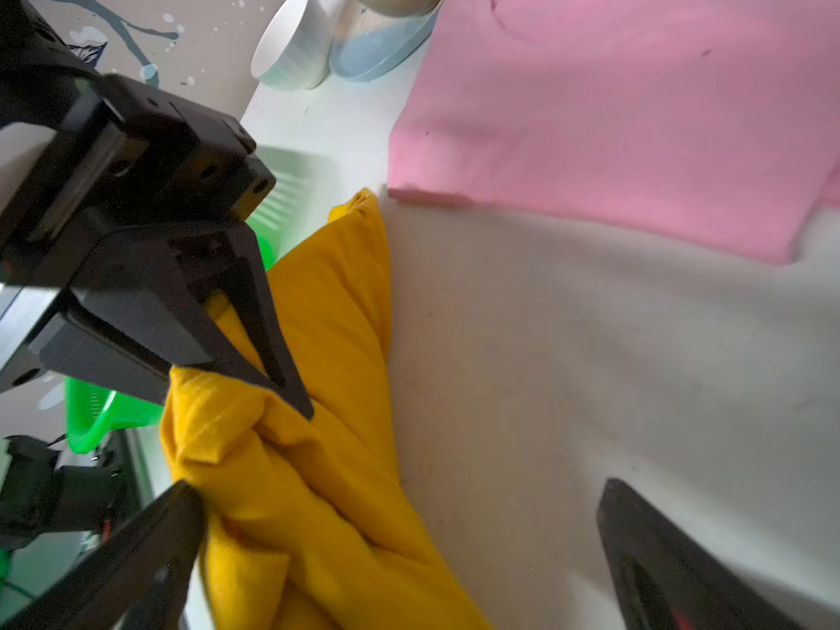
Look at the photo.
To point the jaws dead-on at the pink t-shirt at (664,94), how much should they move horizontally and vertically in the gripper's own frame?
The gripper should go 13 centimeters right and 8 centimeters up.
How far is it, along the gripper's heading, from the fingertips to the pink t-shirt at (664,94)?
15 centimeters or so.
